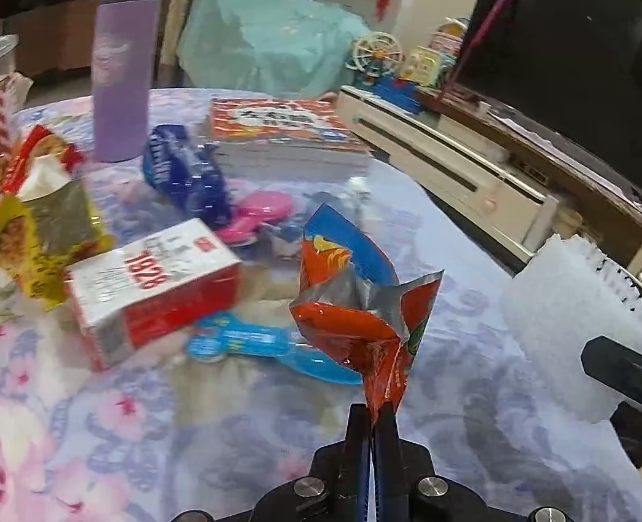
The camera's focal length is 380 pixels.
Tell me the distance between the camera and the surface at (317, 31). Give it in cm. Roughly is fine. Just the number.

167

Tell me the distance between the camera and the surface at (392, 428). Give it in cm. Roughly is fine. Just the number.

9

Tell me the distance between the camera and the surface at (234, 55). Give it in cm. Roughly is fine. Just the number.

160

Tell me the distance between the camera and the surface at (246, 236). Give it in cm. Roughly is fine. Just the number.

24

Tell me the distance between the camera and the surface at (526, 49). Give it in cm. Roughly is fine. Just the number.

113

